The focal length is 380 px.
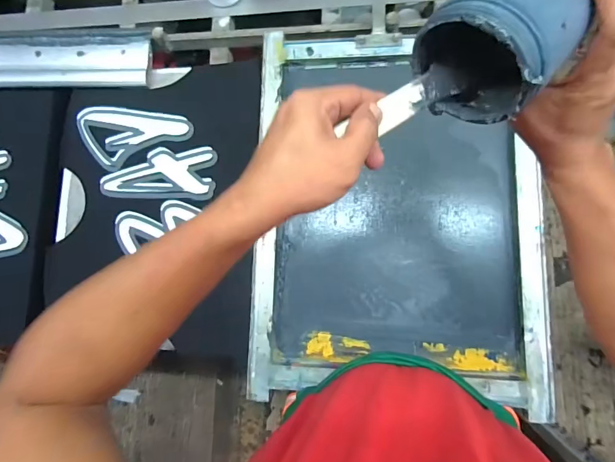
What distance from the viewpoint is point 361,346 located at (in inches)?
26.18

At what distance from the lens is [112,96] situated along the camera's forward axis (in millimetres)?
799

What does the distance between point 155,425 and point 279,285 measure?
119.3 centimetres

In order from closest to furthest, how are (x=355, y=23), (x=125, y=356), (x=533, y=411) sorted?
(x=125, y=356), (x=533, y=411), (x=355, y=23)

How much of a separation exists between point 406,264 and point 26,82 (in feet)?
3.002

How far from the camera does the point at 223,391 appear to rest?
148.2 cm

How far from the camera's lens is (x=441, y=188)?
0.690m

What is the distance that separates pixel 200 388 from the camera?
1.499 metres

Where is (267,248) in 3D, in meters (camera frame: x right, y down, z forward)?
(-0.072, 0.031, 0.682)

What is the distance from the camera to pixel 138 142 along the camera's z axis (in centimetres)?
76.7

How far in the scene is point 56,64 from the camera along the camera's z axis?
31.44 inches

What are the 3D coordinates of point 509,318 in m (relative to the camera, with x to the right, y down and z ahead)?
(0.336, 0.146, 0.649)

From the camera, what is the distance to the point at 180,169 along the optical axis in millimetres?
751

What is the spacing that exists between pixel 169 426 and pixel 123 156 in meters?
1.196

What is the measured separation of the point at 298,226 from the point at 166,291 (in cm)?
43.9

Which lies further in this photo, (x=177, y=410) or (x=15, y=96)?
(x=177, y=410)

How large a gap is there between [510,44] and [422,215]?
46.5 cm

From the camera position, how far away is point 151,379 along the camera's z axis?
4.992ft

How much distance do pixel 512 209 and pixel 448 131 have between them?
0.566ft

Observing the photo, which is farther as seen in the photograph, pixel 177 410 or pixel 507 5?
pixel 177 410

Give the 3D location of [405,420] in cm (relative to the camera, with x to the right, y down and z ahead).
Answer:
(8.4, 16.2, 33.5)

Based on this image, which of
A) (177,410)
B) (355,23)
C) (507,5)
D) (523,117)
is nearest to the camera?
(507,5)

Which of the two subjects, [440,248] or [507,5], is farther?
[440,248]
